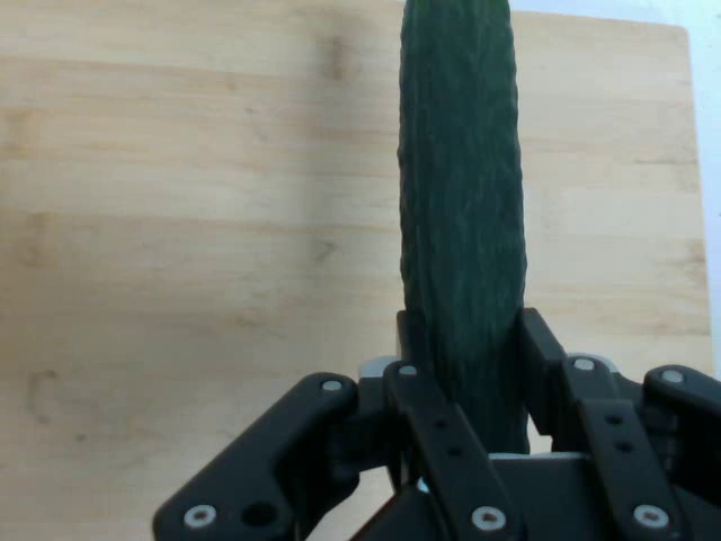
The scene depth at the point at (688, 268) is 32.1 centimetres.
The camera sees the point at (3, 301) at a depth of 27.3 centimetres.
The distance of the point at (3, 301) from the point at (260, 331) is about 10.1 centimetres.
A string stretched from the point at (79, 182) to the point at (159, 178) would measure 3.2 centimetres.
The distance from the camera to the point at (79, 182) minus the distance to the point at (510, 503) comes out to 19.1 centimetres.
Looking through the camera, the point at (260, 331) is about 28.6 centimetres away.
